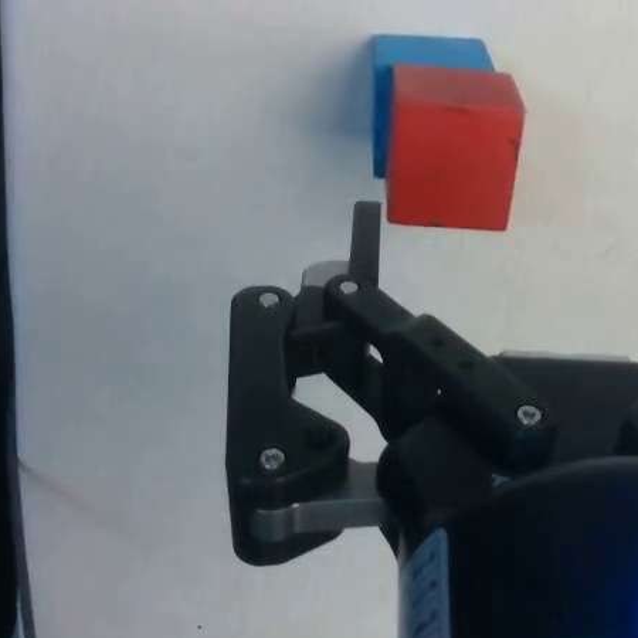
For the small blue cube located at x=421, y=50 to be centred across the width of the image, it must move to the left.
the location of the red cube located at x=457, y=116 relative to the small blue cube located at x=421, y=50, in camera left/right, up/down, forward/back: 13 mm right, 46 mm down and 61 mm back
